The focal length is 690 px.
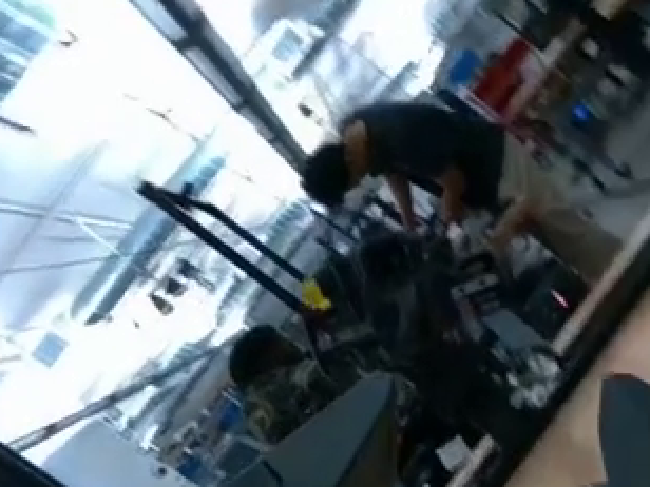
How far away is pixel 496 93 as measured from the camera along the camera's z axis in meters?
5.148

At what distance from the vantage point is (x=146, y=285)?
4991 millimetres

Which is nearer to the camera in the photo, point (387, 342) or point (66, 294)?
point (387, 342)

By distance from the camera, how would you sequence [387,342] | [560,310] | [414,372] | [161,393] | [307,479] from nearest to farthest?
[307,479] → [387,342] → [414,372] → [560,310] → [161,393]

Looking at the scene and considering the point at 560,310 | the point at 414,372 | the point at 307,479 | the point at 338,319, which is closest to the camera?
the point at 307,479

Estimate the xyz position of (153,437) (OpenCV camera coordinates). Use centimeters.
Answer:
(-115.5, 133.7, 488.8)

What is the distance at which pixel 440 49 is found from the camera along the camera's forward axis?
5076 millimetres

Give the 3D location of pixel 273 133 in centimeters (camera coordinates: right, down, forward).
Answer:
(-32.8, -74.3, 484.5)

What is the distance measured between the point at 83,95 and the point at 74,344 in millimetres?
1852

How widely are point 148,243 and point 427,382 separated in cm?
451.3

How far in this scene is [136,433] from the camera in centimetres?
488.2

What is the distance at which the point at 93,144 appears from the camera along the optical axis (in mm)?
4190

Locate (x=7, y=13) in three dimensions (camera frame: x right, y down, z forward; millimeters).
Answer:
(-1177, -864, 2872)

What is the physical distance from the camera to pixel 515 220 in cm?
221.4

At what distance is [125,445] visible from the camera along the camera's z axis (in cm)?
482.2

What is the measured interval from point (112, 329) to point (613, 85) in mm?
4226

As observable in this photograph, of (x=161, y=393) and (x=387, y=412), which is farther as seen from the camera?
(x=161, y=393)

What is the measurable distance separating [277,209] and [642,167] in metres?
2.537

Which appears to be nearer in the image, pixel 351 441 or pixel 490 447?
pixel 351 441

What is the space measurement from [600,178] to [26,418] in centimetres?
432.5

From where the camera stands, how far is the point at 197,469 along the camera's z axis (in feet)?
15.851

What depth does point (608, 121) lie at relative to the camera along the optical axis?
5344mm

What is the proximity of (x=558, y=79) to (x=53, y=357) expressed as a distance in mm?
4093
